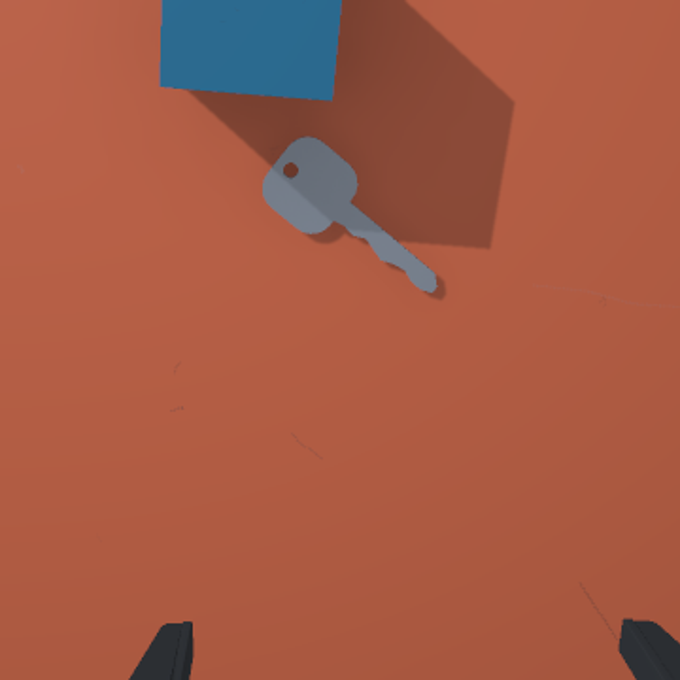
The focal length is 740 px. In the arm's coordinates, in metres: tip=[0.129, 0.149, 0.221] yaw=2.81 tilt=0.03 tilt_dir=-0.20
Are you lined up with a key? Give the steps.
Key: at (331, 203)
Spot straight below the gripper: (351, 341)
Offset right in the image ≈ -0.005 m
Offset up in the image ≈ 0.039 m
Image right, in the arm's axes = (cos(yaw), sin(yaw)) = (cos(2.81), sin(2.81)) = (-0.946, 0.326)
Image up, in the arm's axes = (-sin(yaw), cos(yaw)) = (-0.326, -0.946)
Move = offset right · image right + offset up · image up = -0.005 · (-0.946, 0.326) + 0.039 · (-0.326, -0.946) = (-0.008, -0.039) m
New position = tip + move = (0.129, 0.149) + (-0.008, -0.039) = (0.121, 0.110) m
Distance to move = √((-0.008)² + (-0.039)²) = 0.040 m
Lined up (within 0.02 m)? 0.040 ≥ 0.02, so no
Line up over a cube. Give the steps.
Cube: at (250, 46)
Spot straight below the gripper: (351, 341)
Offset right in the image ≈ -0.023 m
Offset up in the image ≈ 0.076 m
Image right, in the arm's axes = (cos(yaw), sin(yaw)) = (cos(2.81), sin(2.81)) = (-0.946, 0.326)
Image up, in the arm's axes = (-sin(yaw), cos(yaw)) = (-0.326, -0.946)
Move = offset right · image right + offset up · image up = -0.023 · (-0.946, 0.326) + 0.076 · (-0.326, -0.946) = (-0.003, -0.079) m
New position = tip + move = (0.129, 0.149) + (-0.003, -0.079) = (0.126, 0.070) m
Distance to move = √((-0.003)² + (-0.079)²) = 0.079 m
Already lined up (within 0.02 m)? 0.079 ≥ 0.02, so no
